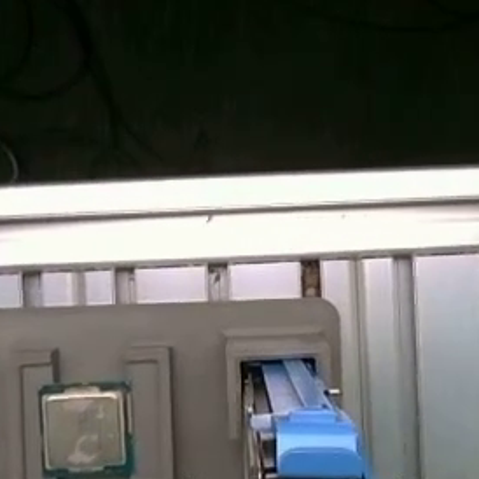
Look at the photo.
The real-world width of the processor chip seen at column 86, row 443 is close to 3.4 centimeters.
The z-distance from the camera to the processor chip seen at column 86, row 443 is 27.6 centimeters.
